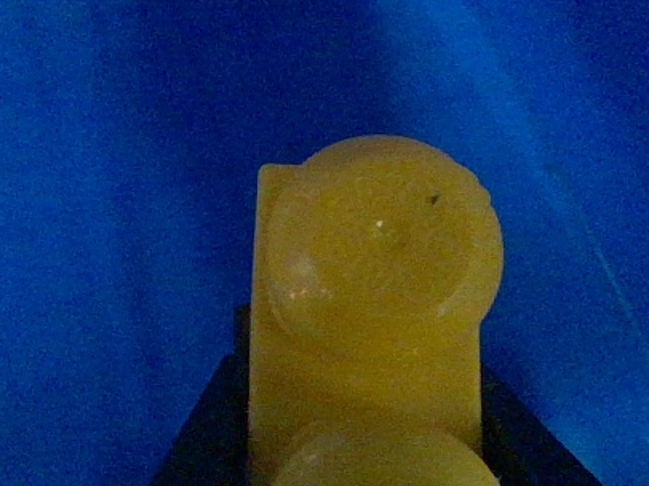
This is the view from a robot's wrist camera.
depth reading for the spot at pixel (152, 155) ... 22.8 centimeters
point-to-point distance the yellow block seen at (379, 317)–the spot at pixel (432, 390) ... 2.0 centimeters
depth to the yellow block seen at (379, 317) ... 7.2 centimeters
the spot at pixel (432, 390)/the spot at pixel (40, 387) closer to camera ... The spot at pixel (432, 390)
depth to the spot at pixel (432, 179) ... 7.6 centimeters
the spot at pixel (472, 75) vs the spot at pixel (115, 272) nearer camera ... The spot at pixel (115, 272)
camera depth of the spot at pixel (77, 175) ... 22.8 centimeters
